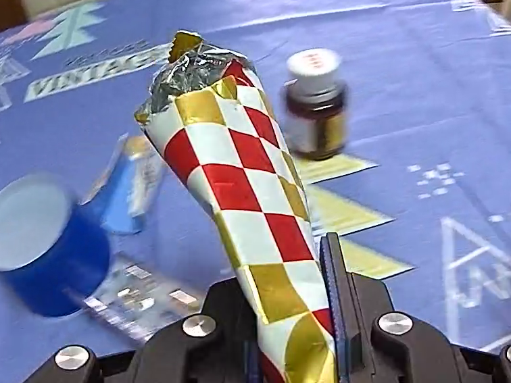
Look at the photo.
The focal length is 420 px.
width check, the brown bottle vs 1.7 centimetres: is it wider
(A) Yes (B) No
(A) Yes
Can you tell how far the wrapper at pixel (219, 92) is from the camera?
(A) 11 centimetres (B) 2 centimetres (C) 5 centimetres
(A) 11 centimetres
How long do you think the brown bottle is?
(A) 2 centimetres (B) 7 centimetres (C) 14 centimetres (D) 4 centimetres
(B) 7 centimetres
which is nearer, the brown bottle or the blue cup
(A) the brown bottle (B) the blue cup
(B) the blue cup
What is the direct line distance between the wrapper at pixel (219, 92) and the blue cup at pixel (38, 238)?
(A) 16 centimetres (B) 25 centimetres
(A) 16 centimetres
